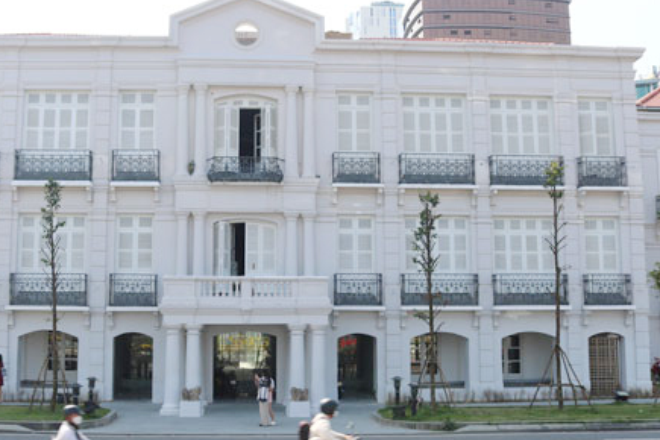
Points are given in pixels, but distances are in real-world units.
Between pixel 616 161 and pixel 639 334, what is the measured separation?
6.53 m

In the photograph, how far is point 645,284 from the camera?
2873 centimetres

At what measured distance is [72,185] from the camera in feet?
84.5

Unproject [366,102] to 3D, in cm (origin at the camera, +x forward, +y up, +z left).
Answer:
(2805, 445, -135)

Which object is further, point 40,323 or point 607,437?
point 40,323

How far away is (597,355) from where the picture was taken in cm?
2863

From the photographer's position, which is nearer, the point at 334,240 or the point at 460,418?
the point at 460,418

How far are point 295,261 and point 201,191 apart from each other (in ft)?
13.7

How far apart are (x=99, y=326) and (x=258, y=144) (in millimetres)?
8833

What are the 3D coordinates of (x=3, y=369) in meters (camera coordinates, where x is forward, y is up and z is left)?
(25.08, -5.32, 11.59)

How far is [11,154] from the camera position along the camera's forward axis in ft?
85.6

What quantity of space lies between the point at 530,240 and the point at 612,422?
28.7 feet

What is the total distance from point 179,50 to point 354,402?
1441 centimetres

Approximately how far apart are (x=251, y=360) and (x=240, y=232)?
4.79m

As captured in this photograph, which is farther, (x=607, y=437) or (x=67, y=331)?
(x=67, y=331)

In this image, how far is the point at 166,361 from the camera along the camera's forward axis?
24.5 m

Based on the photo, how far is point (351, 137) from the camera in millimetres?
27731

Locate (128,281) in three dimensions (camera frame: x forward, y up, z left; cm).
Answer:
(2562, -219, 720)

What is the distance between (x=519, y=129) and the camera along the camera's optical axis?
28866 mm

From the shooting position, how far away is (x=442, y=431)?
20551 millimetres

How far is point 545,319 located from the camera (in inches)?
1097
